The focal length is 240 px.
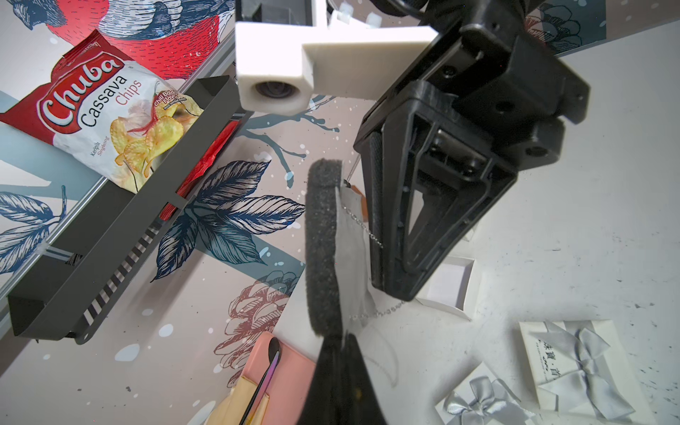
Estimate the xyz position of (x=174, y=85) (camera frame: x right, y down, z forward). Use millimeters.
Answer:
(-323, -227, 471)

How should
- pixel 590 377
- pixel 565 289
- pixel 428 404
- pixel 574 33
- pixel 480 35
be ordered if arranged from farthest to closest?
pixel 574 33 → pixel 428 404 → pixel 565 289 → pixel 590 377 → pixel 480 35

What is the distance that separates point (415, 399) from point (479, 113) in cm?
35.3

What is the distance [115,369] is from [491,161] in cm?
63.7

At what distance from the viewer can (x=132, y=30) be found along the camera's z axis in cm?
43.3

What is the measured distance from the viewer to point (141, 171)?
13.86 inches

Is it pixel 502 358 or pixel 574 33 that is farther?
pixel 574 33

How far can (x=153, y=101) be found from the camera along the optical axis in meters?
0.356

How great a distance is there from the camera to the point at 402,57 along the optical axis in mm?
109

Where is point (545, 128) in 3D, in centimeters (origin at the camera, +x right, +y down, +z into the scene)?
(8.2, -2.9, 9.5)

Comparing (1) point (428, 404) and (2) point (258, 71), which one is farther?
(1) point (428, 404)

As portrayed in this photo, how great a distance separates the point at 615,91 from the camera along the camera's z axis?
0.357m

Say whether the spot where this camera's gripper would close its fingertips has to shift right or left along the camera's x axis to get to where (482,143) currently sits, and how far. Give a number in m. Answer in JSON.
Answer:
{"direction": "right", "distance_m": 0.065}

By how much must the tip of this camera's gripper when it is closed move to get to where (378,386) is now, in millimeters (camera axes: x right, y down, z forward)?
(59, 199, 261)

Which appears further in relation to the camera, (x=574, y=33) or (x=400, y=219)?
(x=574, y=33)

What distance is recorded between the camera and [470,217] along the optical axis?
0.116 m

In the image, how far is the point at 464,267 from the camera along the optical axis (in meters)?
0.364

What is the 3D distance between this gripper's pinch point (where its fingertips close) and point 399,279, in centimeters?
3.8

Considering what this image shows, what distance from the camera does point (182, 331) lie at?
1.612ft

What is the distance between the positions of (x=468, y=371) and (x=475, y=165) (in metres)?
0.296

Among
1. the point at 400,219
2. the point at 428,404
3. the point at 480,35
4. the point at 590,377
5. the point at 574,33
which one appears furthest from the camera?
the point at 574,33

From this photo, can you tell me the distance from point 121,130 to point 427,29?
43.3 cm

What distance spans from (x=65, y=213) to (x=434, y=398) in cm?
59.3

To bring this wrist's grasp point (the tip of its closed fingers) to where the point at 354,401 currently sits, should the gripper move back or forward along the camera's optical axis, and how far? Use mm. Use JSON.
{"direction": "back", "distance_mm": 33}

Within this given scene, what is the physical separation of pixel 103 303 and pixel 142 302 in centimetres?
15.3

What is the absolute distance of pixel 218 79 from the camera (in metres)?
0.409

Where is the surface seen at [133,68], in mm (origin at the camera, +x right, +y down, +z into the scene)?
(-310, -197, 360)
